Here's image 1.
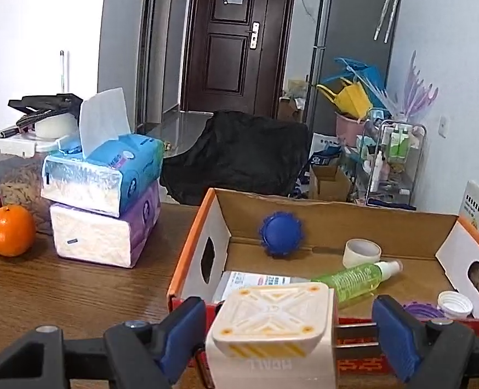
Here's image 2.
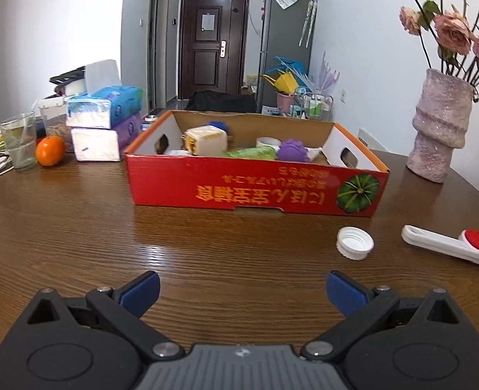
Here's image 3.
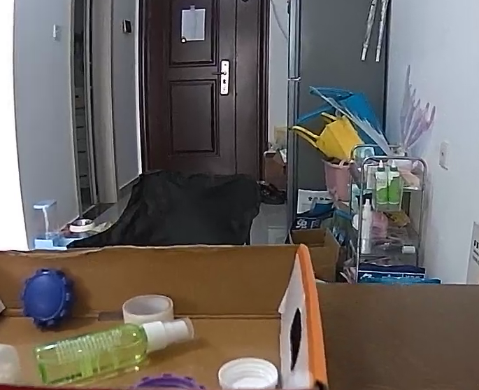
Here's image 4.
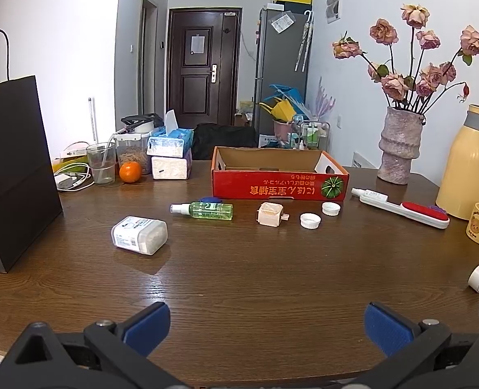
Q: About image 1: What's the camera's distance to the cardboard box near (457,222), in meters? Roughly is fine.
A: I'd estimate 0.48 m.
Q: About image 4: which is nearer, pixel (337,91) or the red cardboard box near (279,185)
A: The nearer one is the red cardboard box near (279,185).
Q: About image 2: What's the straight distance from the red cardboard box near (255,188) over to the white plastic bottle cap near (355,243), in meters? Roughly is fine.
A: 0.13 m
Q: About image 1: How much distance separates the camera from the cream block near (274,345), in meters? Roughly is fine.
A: The depth is 0.11 m.
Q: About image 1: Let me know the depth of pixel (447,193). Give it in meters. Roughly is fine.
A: It's about 1.59 m away.
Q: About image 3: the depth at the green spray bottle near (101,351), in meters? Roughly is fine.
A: It's 0.36 m away.
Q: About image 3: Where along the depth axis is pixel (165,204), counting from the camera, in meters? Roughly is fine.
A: Its depth is about 1.77 m.
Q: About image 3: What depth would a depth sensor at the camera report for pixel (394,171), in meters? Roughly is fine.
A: Depth: 1.81 m.
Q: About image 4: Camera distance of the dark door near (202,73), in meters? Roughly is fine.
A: The depth is 4.75 m.
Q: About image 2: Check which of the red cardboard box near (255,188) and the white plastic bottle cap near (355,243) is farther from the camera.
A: The red cardboard box lies farther out.
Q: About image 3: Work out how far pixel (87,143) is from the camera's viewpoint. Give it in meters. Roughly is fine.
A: I'd estimate 3.82 m.
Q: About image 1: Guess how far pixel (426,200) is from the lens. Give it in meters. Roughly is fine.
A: It's 1.82 m away.
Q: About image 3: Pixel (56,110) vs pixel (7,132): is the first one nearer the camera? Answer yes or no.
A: No.
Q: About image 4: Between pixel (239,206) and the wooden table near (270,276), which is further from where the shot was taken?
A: Pixel (239,206) is deeper.
